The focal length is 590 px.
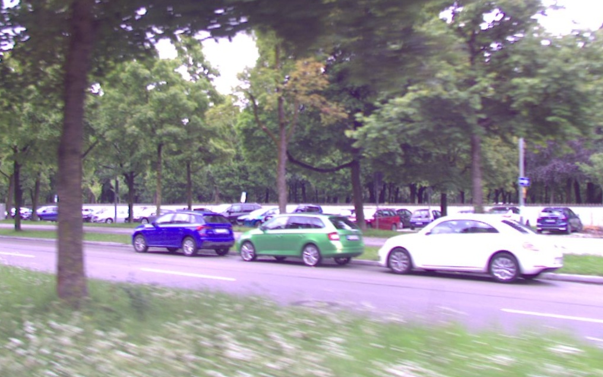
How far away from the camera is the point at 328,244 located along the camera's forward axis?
52.7 ft

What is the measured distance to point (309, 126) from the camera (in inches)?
1066

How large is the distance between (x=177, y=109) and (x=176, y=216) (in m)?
6.40

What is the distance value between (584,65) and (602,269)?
5737 mm

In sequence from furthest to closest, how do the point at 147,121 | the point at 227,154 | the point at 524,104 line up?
the point at 227,154
the point at 147,121
the point at 524,104

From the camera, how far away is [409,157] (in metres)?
26.5

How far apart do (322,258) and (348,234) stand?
37.8 inches

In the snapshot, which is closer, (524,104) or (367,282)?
(367,282)

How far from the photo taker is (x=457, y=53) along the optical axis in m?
5.23

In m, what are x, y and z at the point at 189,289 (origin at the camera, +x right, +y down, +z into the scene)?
(-2.18, 1.89, 11.33)

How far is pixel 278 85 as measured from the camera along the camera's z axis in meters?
21.0

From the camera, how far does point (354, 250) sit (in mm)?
16409

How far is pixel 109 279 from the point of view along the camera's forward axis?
12.8m

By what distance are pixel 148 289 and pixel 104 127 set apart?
1803 centimetres

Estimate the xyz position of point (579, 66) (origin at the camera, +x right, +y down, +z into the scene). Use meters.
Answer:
(6.72, -2.86, 14.76)

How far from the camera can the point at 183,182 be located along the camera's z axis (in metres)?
36.3

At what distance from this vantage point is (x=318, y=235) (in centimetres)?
1626

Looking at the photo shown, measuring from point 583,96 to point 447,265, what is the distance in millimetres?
5775

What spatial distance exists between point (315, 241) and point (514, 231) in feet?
17.3

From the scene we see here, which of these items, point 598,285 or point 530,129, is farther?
point 530,129

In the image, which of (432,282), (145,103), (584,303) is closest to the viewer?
(584,303)

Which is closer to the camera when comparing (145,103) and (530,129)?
(530,129)

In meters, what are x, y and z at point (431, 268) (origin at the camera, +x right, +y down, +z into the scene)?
(3.03, 1.82, 14.04)
